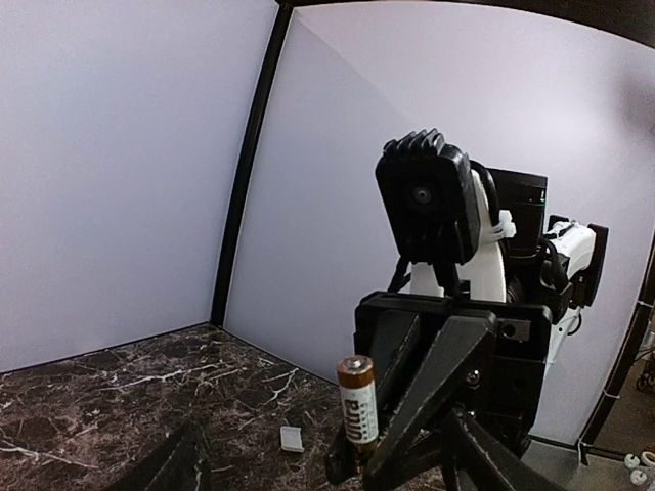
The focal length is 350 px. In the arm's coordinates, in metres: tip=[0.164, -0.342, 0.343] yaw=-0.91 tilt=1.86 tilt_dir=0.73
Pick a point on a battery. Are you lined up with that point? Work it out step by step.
Battery: pixel (355, 368)
Where the gripper would land, going straight down: (327, 432)
Offset right in the picture: about 0.003 m
Offset up in the picture: about 0.003 m
Picture right, in the arm's axes = (cos(yaw), sin(yaw)) = (cos(-0.91), sin(-0.91)) = (0.614, -0.790)
Picture up, in the arm's axes = (-sin(yaw), cos(yaw)) = (0.790, 0.614)
Move = offset right * picture right + offset up * picture up = 0.003 * (0.614, -0.790) + 0.003 * (0.790, 0.614) = (0.004, -0.001) m
Goal = tip + move = (0.164, -0.342) + (0.004, -0.001) = (0.168, -0.343) m
Distance to move = sqrt(0.004^2 + (-0.001)^2) = 0.004 m
Lined up (within 0.02 m)? 0.004 < 0.02, so yes
